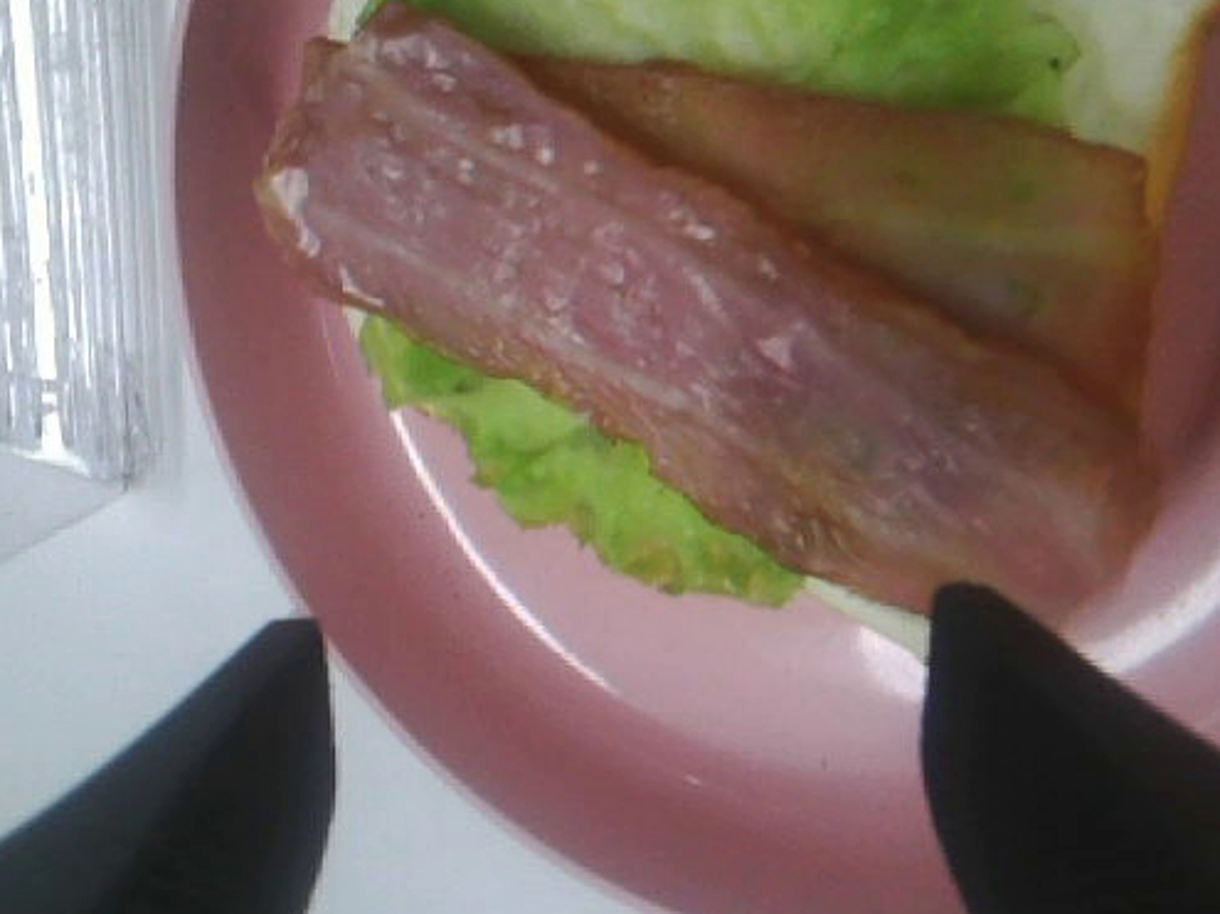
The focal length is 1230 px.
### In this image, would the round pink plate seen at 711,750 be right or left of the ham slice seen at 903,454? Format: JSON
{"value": "left"}

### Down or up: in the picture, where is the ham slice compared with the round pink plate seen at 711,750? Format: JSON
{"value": "up"}

